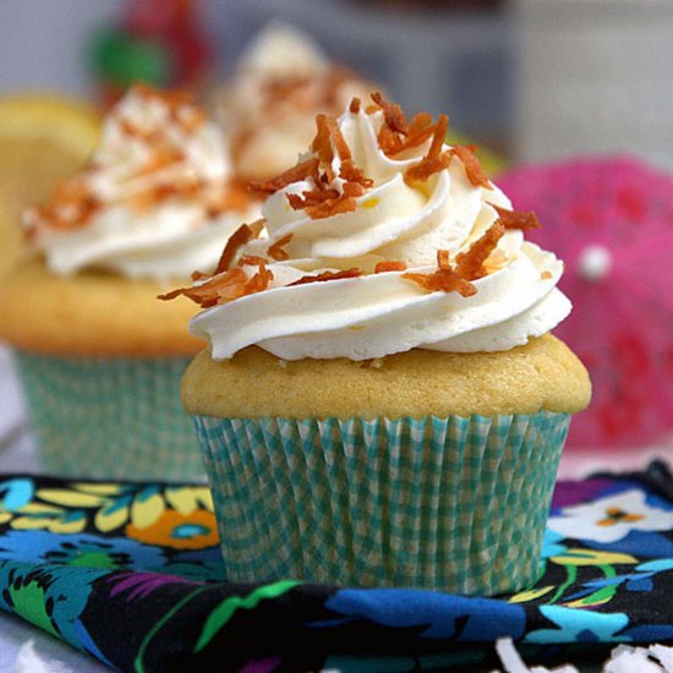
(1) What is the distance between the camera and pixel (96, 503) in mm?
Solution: approx. 395 millimetres
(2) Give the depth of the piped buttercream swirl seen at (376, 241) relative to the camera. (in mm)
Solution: approx. 350 millimetres
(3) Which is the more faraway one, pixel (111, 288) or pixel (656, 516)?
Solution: pixel (111, 288)
